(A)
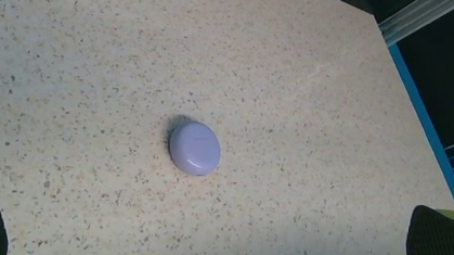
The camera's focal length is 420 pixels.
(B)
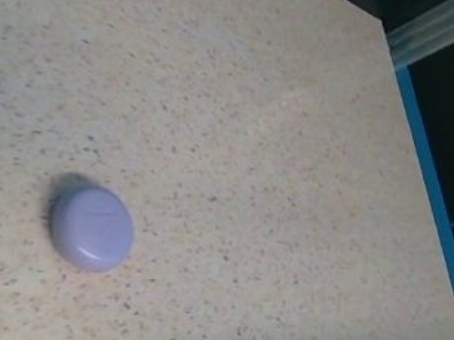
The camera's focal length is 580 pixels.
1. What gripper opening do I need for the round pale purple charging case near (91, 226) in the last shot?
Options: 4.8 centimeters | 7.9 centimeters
4.8 centimeters
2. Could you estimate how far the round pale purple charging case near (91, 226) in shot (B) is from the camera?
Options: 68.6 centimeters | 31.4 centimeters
31.4 centimeters
